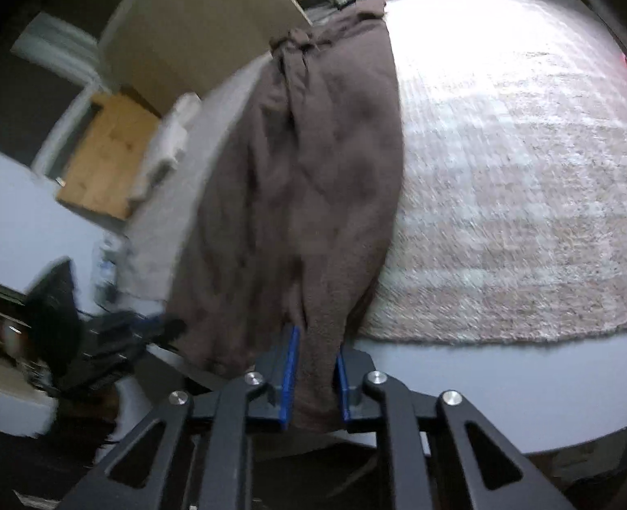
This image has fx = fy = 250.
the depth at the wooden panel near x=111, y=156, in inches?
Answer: 19.1 inches
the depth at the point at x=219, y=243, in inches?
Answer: 7.8 inches
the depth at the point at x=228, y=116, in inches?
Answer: 13.2 inches
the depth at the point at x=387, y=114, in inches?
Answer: 6.0 inches
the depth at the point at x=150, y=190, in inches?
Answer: 17.5 inches
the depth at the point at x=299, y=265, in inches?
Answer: 5.5 inches
